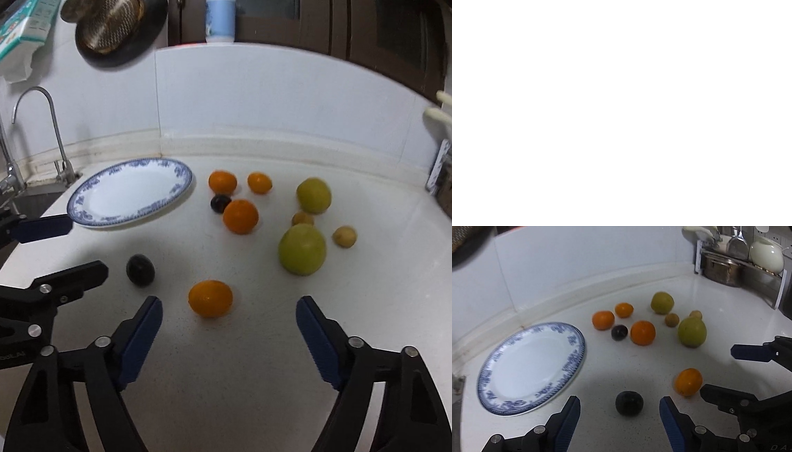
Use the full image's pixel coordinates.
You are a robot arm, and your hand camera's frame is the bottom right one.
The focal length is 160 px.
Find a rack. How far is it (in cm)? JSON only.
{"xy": [738, 262], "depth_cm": 39.4}
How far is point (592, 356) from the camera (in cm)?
24.9
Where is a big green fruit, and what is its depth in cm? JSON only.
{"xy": [692, 332], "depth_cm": 21.9}
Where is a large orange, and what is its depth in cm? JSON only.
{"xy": [642, 332], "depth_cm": 23.7}
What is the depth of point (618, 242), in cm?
35.9
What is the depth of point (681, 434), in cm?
7.2
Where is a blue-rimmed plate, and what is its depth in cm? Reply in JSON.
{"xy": [530, 366], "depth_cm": 23.9}
